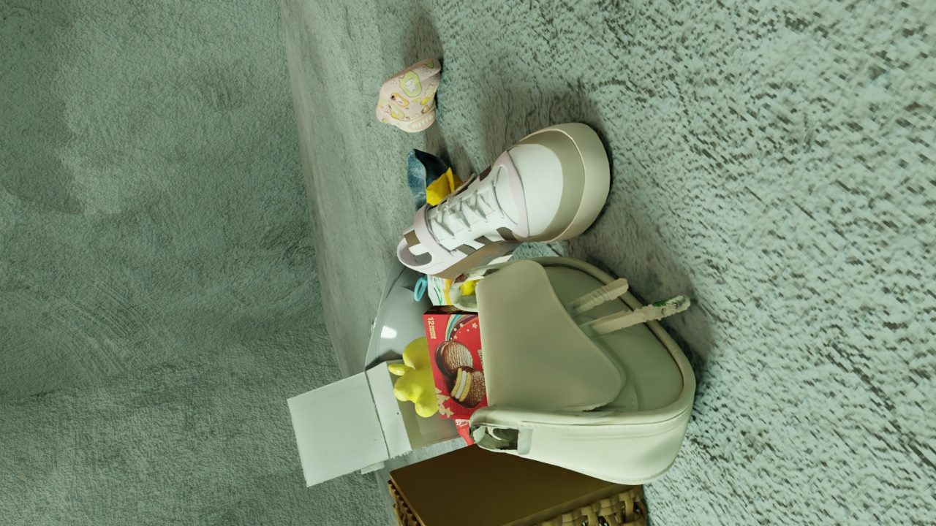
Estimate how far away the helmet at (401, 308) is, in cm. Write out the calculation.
Edges: (401, 263), (366, 369)
Actual size parallel to the image plane ≈ 21.0 cm
Size in pixels = sqrt((401 - 366)^2 + (369 - 263)^2) = 112 px
Focal length ≈ 670 px
Distance from the camera = focal length * actual size / size in pixels = 670 * 21.0 / 112 = 125.6 cm
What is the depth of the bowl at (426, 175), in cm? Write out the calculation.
Edges: (418, 149), (418, 209)
Actual size parallel to the image plane ≈ 9.2 cm
Size in pixels = 209 - 149 = 60 px
Distance from the camera = focal length * actual size / size in pixels = 670 * 9.2 / 60 = 102.7 cm
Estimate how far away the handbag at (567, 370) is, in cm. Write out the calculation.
Edges: (483, 373), (695, 374)
Actual size parallel to the image plane ≈ 18.4 cm
Size in pixels = sqrt((695 - 483)^2 + (374 - 373)^2) = 212 px
Distance from the camera = focal length * actual size / size in pixels = 670 * 18.4 / 212 = 58.2 cm
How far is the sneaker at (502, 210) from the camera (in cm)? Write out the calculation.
Edges: (397, 247), (610, 174)
Actual size parallel to the image plane ≈ 23.1 cm
Size in pixels = sqrt((610 - 397)^2 + (247 - 174)^2) = 225 px
Distance from the camera = focal length * actual size / size in pixels = 670 * 23.1 / 225 = 68.8 cm
